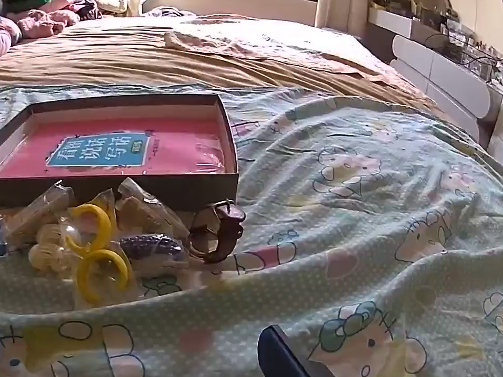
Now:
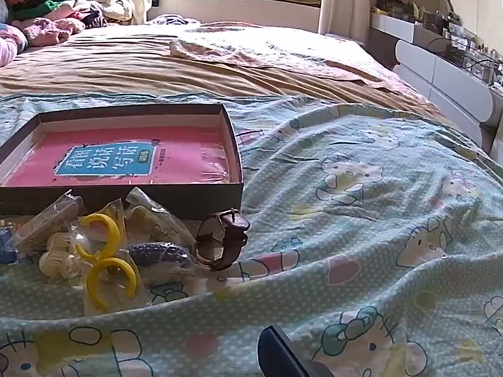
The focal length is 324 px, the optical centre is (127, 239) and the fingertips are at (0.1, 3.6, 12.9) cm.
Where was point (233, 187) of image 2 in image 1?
[228, 178]
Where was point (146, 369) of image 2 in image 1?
[138, 365]
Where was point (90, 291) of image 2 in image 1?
[80, 284]
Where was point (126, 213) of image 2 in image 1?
[118, 204]
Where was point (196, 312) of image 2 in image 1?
[190, 306]
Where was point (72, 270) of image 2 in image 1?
[62, 262]
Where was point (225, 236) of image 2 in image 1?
[220, 228]
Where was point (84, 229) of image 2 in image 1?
[75, 221]
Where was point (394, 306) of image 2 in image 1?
[393, 302]
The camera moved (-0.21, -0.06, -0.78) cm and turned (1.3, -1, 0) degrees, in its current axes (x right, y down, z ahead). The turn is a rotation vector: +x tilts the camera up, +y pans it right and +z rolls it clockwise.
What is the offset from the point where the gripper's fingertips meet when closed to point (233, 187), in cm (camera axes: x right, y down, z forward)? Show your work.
In image 1: (228, 178)
Lens distortion: small
Corrected for the turn = (228, 178) rotated by (-1.3, 1, 0) degrees = (234, 185)
Shift in y = 185 - 187 = -2 px, too small to triangulate
Estimated depth ≈ 28.1 cm
Right of the camera ≈ 9.7 cm
Down from the camera ≈ -4.7 cm
Offset = (right, down, depth) - fingertips = (9.7, -4.7, 28.1) - (0.1, 3.6, 12.9) = (9.6, -8.3, 15.2) cm
Between the fingers? no
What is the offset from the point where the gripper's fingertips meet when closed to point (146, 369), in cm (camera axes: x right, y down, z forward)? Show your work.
In image 1: (138, 365)
Lens distortion: small
Corrected for the turn = (138, 365) rotated by (-1.3, 1, 0) degrees = (144, 374)
Shift in y = 374 - 369 = 5 px, too small to triangulate
Estimated depth ≈ 19.4 cm
Right of the camera ≈ 1.2 cm
Down from the camera ≈ 8.3 cm
Offset = (right, down, depth) - fingertips = (1.2, 8.3, 19.4) - (0.1, 3.6, 12.9) = (1.1, 4.7, 6.5) cm
Between the fingers? no
